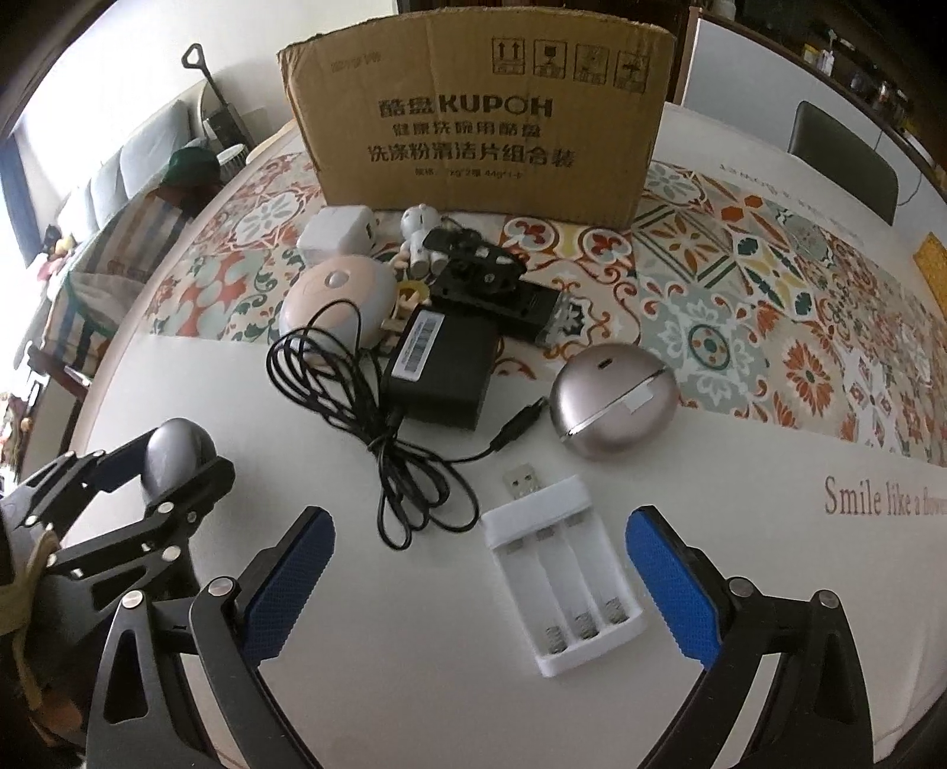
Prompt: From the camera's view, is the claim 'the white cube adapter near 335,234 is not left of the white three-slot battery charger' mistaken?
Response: yes

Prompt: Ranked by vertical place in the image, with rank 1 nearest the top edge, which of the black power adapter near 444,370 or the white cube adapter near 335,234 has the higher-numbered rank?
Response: the black power adapter

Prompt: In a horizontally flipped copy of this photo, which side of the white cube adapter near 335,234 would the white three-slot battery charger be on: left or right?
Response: left

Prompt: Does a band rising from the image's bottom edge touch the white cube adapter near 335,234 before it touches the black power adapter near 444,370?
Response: no

